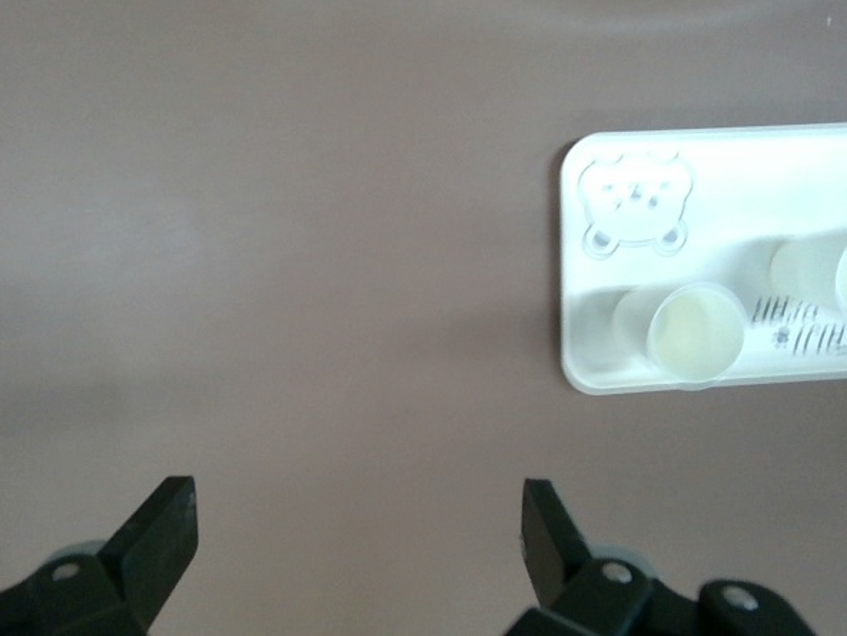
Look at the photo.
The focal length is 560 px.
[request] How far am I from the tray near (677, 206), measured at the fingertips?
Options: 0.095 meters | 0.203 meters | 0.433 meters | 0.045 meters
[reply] 0.433 meters
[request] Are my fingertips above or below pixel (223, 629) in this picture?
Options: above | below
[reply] above
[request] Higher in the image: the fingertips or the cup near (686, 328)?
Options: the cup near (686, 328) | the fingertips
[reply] the cup near (686, 328)
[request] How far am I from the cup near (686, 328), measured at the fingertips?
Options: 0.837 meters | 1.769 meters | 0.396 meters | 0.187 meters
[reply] 0.396 meters
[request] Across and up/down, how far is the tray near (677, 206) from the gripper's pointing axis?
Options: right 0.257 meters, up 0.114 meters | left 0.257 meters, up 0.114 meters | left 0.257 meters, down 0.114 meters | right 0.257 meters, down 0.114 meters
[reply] right 0.257 meters, up 0.114 meters
